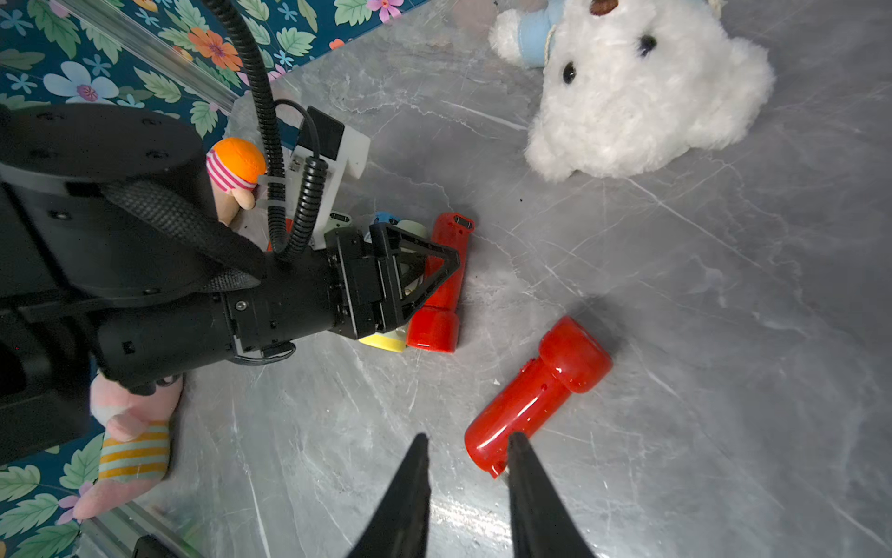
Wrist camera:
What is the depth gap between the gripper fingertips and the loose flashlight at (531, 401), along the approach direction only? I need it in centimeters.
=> 9.5cm
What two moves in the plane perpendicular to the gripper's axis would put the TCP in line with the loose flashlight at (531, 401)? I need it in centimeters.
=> right: 4.8cm and down: 8.5cm
